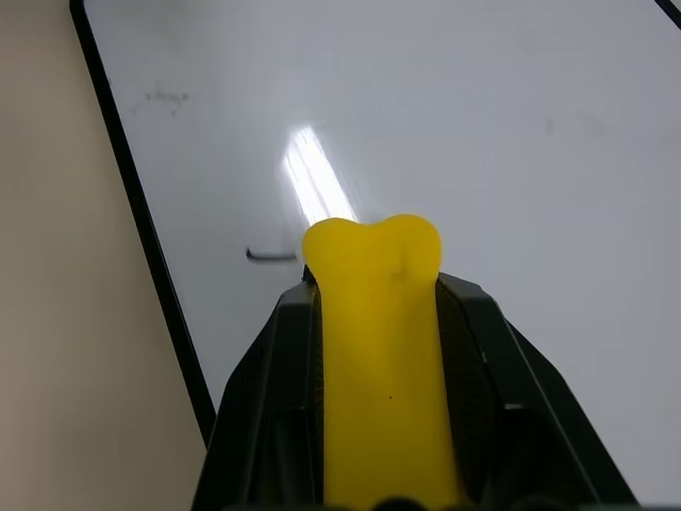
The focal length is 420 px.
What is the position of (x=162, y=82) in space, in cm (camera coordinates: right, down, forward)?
(-5.5, -5.6, 13.4)

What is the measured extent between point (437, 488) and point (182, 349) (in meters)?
0.068

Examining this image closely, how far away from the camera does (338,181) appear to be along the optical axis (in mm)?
127

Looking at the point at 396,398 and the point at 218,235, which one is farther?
the point at 218,235

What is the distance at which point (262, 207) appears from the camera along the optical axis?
0.123 m

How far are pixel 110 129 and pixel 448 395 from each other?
0.122m

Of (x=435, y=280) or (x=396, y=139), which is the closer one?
(x=435, y=280)

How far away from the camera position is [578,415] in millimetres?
61

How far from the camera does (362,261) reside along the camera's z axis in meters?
0.095

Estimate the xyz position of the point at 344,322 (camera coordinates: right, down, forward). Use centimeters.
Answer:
(0.2, 1.4, 8.8)

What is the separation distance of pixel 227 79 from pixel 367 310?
93 mm

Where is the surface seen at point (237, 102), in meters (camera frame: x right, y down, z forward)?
(-0.031, -0.049, 0.133)

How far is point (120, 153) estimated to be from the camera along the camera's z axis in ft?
0.413

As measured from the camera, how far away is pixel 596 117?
140 mm

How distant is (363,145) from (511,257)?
56 millimetres

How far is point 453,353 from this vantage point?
0.079 meters

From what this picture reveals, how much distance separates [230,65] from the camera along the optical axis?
5.41 inches

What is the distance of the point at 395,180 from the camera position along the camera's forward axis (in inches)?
5.05

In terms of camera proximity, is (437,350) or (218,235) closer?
(437,350)

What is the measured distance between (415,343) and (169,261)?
0.071 meters
